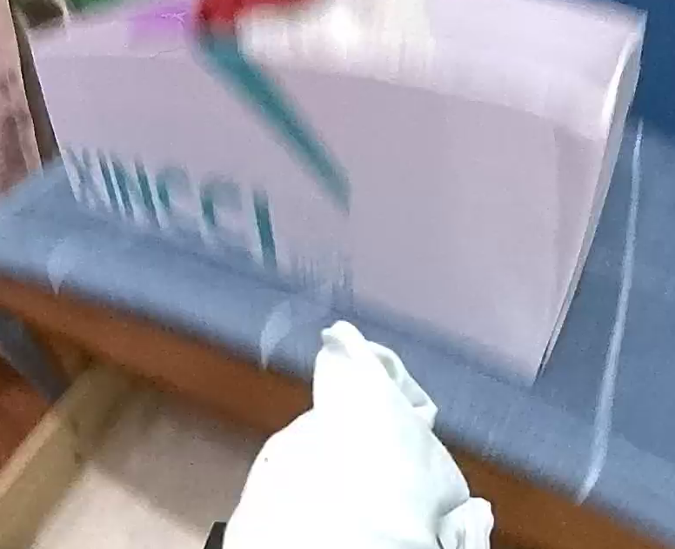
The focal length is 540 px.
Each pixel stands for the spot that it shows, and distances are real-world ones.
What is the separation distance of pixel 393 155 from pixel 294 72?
4.3 centimetres

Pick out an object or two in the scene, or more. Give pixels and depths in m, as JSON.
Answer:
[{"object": "open drawer", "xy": [53, 481], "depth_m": 0.384}]

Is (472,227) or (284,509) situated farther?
(472,227)

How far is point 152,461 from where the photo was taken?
42.6 centimetres

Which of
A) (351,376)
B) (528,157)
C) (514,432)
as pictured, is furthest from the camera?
(514,432)

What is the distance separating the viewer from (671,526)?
0.481 feet

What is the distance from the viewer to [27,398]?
32.06 inches

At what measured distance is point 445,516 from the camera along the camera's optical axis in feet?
0.332

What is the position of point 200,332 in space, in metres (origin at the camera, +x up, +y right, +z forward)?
(-0.022, -0.055, 0.211)

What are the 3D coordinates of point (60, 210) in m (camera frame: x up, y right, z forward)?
(0.050, -0.177, 0.316)

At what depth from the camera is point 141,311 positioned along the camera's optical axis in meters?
0.223

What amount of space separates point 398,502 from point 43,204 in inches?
12.94

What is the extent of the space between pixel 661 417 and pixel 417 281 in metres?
0.118

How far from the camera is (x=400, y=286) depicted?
0.664ft

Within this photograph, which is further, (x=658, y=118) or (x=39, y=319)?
(x=658, y=118)

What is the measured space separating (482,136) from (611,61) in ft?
0.737

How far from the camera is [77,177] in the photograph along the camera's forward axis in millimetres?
294

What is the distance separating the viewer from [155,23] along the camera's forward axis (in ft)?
0.856
